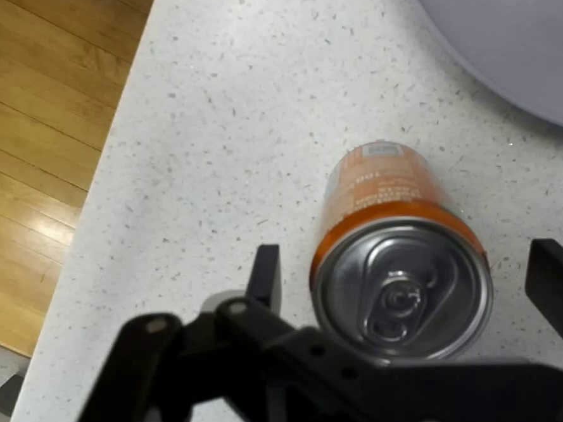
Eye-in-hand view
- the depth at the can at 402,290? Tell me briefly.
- 12.9 centimeters.
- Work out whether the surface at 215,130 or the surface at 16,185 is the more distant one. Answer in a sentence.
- The surface at 16,185 is the farther one.
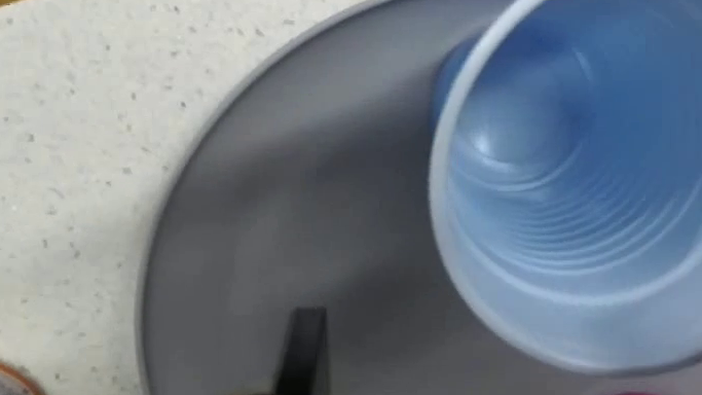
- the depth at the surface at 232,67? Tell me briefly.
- 26.3 centimeters.
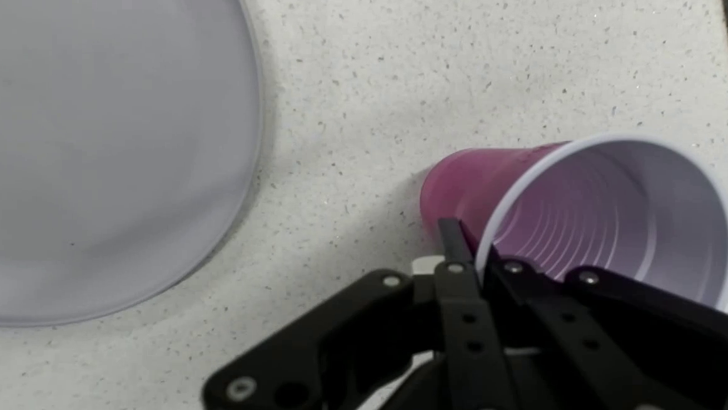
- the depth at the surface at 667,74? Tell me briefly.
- 26.3 centimeters.
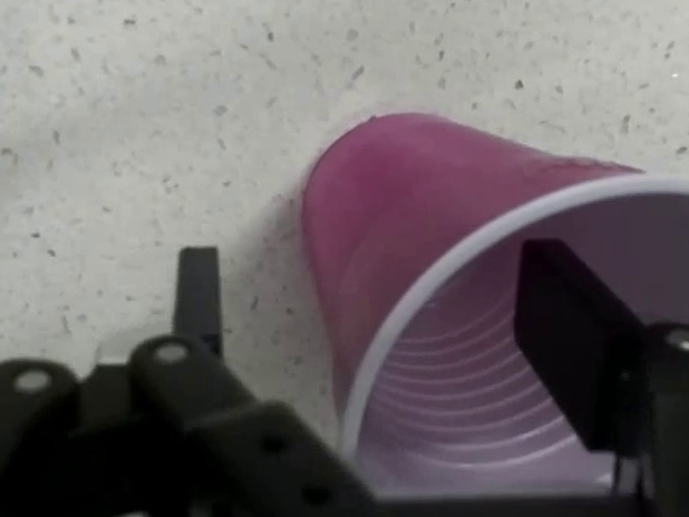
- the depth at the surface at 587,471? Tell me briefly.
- 19.4 centimeters.
